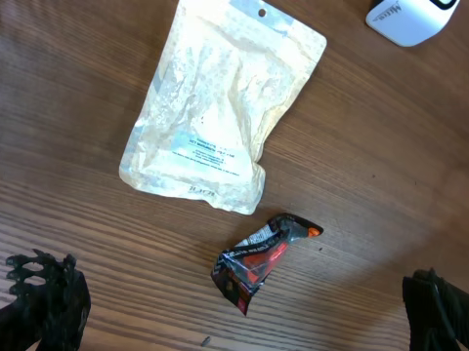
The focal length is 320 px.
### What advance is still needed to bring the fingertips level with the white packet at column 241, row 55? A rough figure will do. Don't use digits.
twenty-seven centimetres

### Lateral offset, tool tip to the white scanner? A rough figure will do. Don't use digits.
right twenty centimetres

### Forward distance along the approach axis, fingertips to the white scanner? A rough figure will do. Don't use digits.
thirty-six centimetres

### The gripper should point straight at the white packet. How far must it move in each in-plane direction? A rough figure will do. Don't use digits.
left one centimetre; up four centimetres

